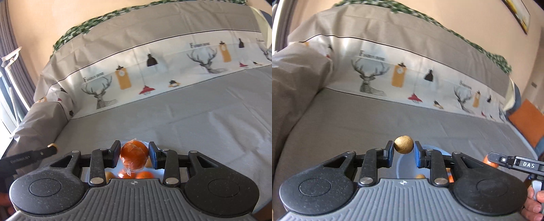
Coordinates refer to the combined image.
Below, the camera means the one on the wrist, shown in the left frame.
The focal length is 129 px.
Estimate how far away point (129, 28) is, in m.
0.56
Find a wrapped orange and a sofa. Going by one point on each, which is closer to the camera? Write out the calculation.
Wrapped orange: pixel (134, 155), depth ≈ 12.5 cm
Sofa: pixel (204, 122), depth ≈ 33.1 cm
Comparison: 12.5 < 33.1
Closer to the camera: wrapped orange
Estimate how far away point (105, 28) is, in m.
0.57
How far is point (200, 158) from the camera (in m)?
0.08
